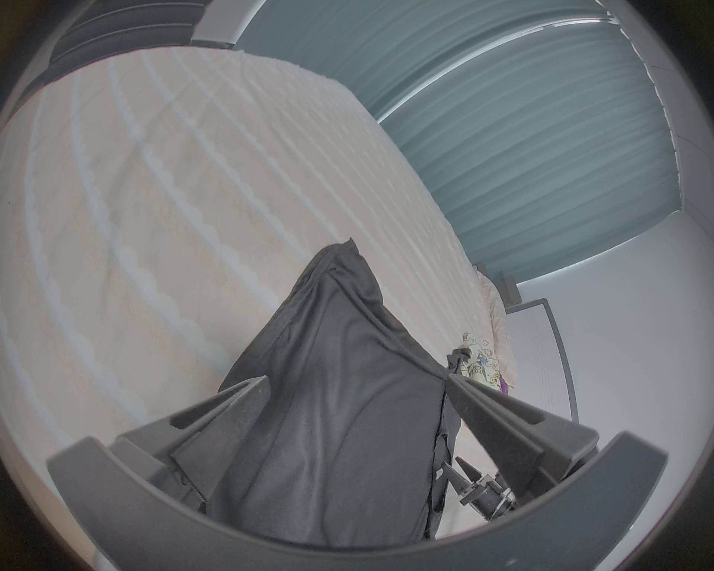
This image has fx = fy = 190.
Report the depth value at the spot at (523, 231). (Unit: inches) 47.4
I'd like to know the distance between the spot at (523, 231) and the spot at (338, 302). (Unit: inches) 67.8
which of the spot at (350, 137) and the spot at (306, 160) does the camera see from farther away spot at (350, 137)
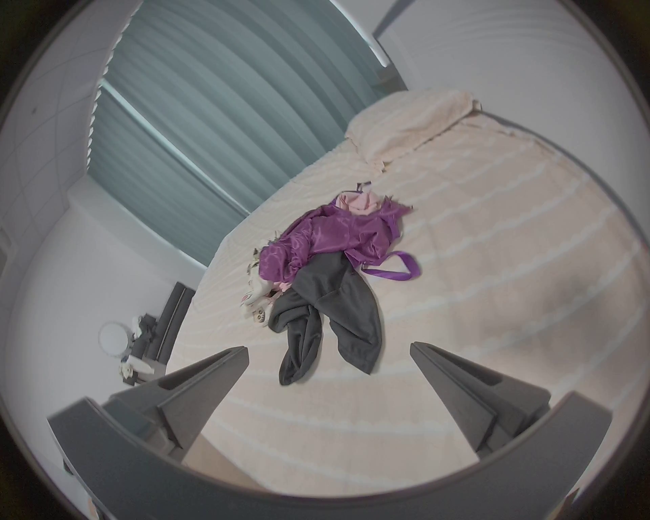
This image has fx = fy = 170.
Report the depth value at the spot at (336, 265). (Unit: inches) 12.9
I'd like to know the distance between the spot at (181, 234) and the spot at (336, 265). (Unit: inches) 107.5
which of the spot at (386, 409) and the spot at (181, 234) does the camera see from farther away spot at (181, 234)
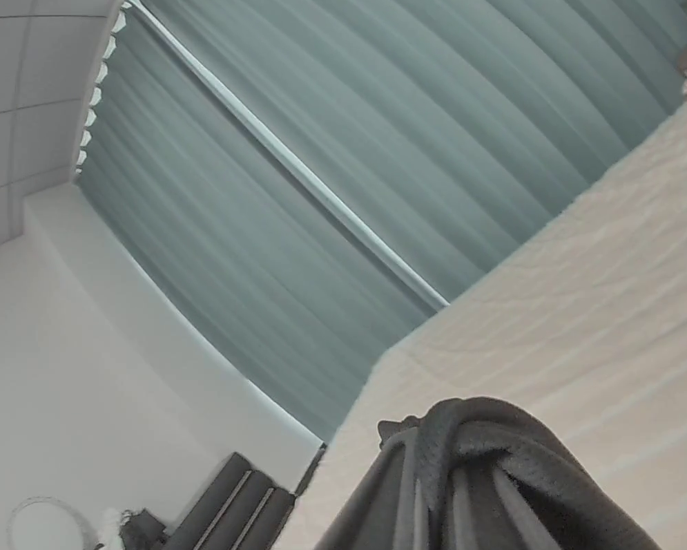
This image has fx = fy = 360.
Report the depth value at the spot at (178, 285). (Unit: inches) 97.3
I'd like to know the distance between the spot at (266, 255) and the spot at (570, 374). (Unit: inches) 68.1
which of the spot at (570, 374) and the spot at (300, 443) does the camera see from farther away spot at (300, 443)
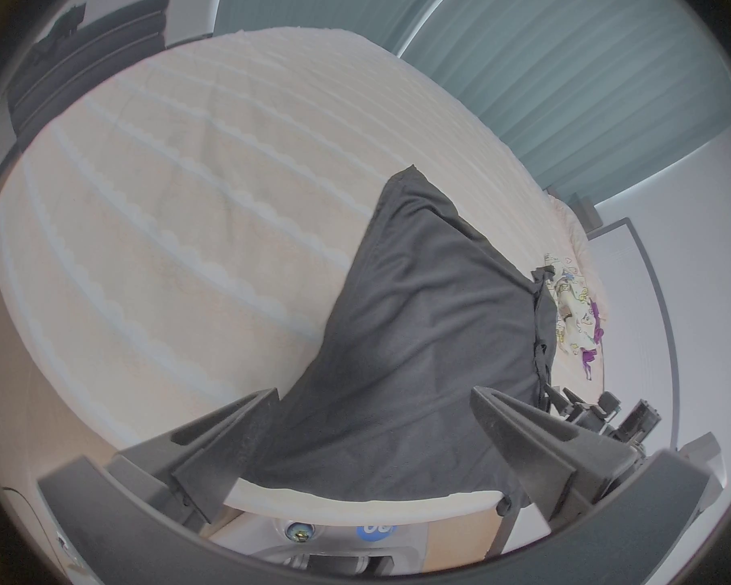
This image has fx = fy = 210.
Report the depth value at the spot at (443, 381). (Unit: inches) 8.5
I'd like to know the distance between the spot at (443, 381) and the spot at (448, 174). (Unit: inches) 15.2
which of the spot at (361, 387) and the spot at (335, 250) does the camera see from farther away spot at (335, 250)
